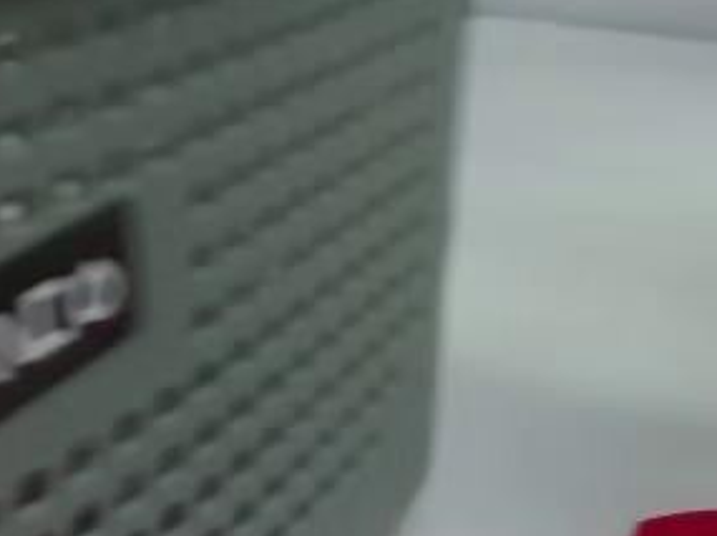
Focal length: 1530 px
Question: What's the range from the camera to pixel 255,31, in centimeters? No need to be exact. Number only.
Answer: 24

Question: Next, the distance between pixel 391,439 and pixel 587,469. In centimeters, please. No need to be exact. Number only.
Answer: 8

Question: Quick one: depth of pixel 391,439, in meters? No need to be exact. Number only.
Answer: 0.32

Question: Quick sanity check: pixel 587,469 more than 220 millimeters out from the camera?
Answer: yes

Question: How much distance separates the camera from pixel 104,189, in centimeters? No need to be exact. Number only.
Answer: 21

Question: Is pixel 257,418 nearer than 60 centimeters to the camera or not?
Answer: yes

